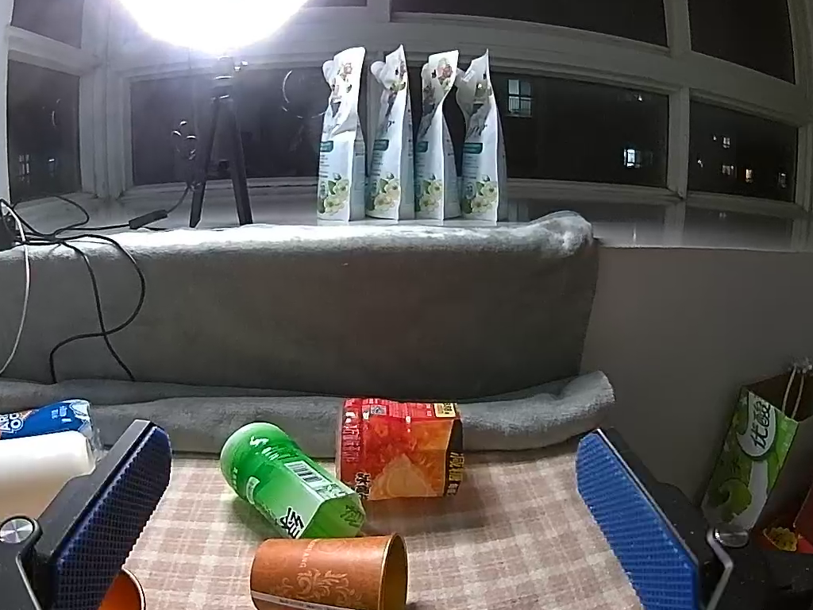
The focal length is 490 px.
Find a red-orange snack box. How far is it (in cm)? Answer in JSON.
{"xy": [404, 451], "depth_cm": 35.3}
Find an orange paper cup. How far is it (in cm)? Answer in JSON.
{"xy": [329, 588], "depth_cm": 23.4}
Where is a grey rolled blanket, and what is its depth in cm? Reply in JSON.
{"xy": [248, 407], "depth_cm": 44.7}
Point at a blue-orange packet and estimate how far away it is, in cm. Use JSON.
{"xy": [37, 419], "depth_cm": 36.8}
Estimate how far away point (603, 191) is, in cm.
125.1
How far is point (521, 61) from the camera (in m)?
1.142
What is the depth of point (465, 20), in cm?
110.8
